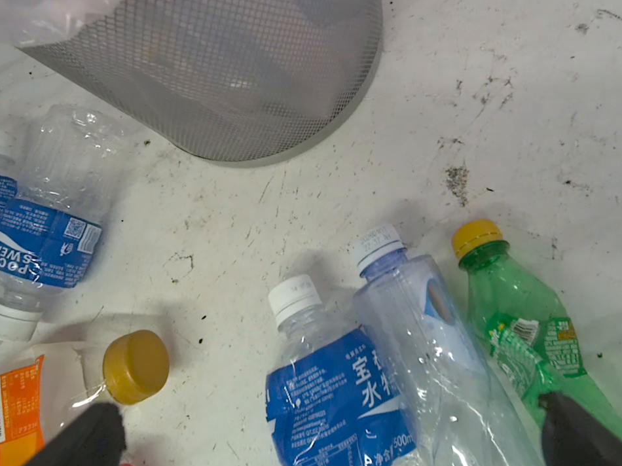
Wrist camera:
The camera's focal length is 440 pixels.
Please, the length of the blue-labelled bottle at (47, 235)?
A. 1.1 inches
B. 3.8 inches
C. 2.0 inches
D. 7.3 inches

D

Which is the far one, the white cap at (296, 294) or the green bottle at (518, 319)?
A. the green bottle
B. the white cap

B

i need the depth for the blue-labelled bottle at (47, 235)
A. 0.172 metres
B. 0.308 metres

B

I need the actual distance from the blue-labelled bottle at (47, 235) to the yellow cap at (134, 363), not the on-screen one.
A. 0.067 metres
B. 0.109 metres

B

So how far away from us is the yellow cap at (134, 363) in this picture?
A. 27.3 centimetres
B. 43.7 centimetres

A

